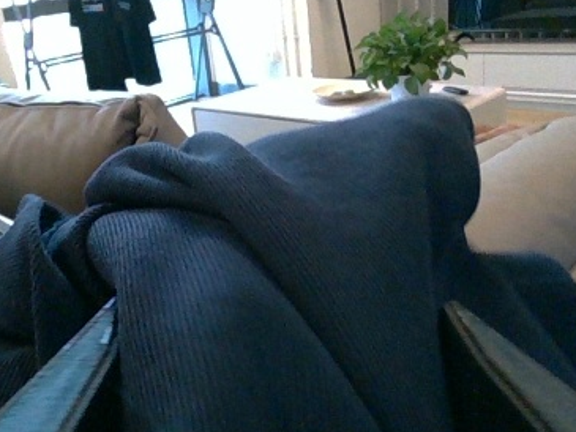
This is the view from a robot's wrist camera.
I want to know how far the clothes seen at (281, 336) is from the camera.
approximately 8.3 cm

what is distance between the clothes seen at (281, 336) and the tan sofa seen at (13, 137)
approximately 75.6 cm

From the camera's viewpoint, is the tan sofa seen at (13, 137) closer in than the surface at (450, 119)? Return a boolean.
false

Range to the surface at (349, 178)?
approximately 10.8 cm

